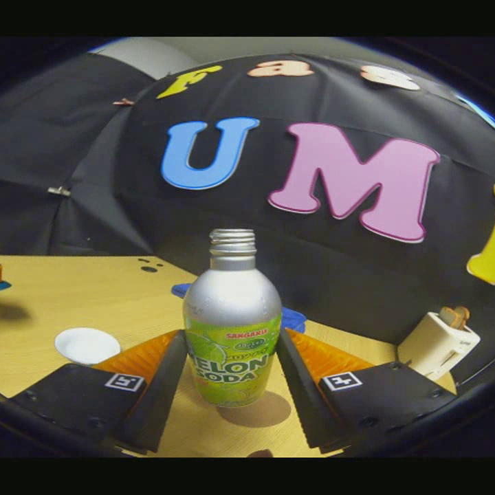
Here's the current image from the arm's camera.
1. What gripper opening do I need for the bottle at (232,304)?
The bottle at (232,304): about 5.9 centimetres.
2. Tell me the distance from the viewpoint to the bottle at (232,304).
The bottle at (232,304) sits about 11.1 centimetres away.
